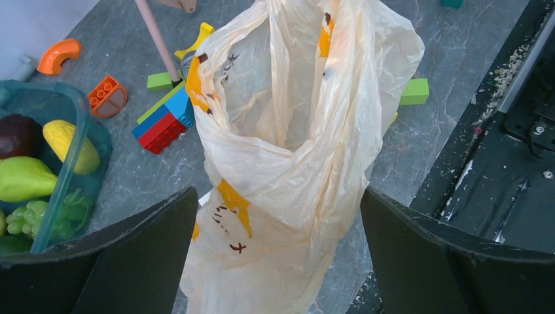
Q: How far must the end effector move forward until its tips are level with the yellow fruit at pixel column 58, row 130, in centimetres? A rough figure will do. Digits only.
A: 22
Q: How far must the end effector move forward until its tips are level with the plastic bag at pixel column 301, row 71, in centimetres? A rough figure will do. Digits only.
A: 8
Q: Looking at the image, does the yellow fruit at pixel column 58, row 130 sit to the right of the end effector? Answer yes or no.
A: no
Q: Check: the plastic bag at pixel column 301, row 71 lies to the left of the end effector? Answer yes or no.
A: no
